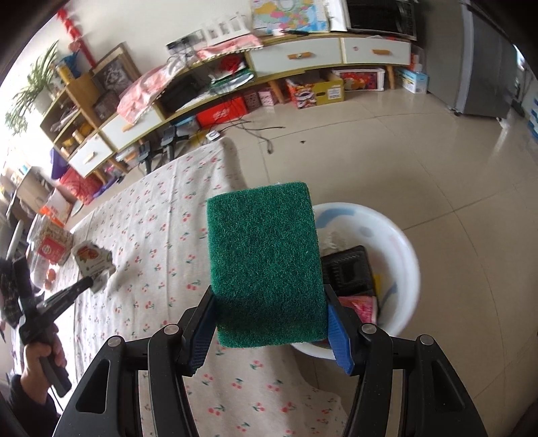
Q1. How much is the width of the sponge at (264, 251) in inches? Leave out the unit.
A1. 2.2

